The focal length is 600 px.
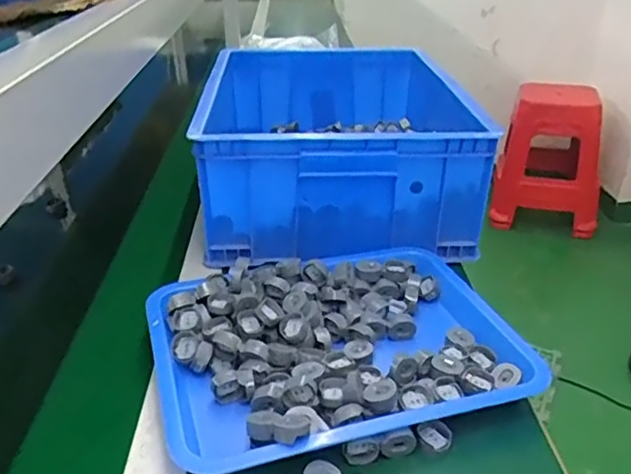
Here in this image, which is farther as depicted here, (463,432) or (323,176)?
(323,176)

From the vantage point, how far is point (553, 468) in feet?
1.560

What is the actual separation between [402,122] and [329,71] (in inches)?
5.96

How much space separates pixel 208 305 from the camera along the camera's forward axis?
59.2cm

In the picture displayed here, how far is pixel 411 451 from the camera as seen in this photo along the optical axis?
48.0 cm

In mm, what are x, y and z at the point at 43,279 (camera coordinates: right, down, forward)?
(-553, 86, 1229)

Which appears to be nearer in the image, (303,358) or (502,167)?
(303,358)

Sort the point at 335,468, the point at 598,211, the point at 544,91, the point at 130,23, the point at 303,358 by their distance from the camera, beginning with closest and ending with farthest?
the point at 335,468
the point at 303,358
the point at 130,23
the point at 598,211
the point at 544,91

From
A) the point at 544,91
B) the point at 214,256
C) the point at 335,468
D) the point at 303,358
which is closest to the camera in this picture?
the point at 335,468

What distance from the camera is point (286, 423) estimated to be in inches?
18.15

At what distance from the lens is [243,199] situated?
0.696m

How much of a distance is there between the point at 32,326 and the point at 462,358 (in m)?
0.880

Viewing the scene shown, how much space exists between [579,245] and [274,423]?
1961mm

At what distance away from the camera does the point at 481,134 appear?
66.0cm

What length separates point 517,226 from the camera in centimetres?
224.3

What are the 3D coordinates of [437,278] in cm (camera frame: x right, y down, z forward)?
(13.8, 4.7, 68.5)

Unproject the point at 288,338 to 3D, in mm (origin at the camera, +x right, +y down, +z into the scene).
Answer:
(-26, 96, 571)

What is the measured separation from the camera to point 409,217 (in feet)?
2.334

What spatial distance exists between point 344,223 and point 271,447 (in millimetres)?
323

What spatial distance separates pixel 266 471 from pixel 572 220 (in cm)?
195.2

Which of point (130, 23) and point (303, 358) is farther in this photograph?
point (130, 23)

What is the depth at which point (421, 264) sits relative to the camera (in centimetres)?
70.0

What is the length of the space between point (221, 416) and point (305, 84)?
0.675 meters
